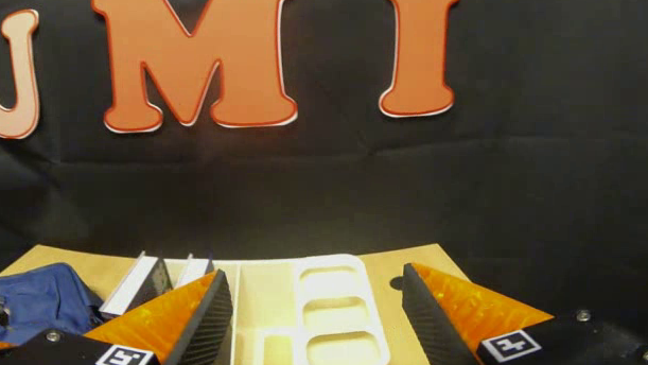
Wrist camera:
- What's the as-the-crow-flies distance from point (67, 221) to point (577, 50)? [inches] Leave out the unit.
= 54.0
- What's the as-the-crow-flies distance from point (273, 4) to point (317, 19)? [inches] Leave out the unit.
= 3.4
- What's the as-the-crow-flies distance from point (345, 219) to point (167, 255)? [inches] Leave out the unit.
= 16.9
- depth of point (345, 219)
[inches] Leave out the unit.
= 29.9
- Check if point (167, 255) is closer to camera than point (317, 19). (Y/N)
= N.
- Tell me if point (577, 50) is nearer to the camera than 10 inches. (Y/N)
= N.
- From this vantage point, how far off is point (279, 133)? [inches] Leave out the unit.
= 24.9
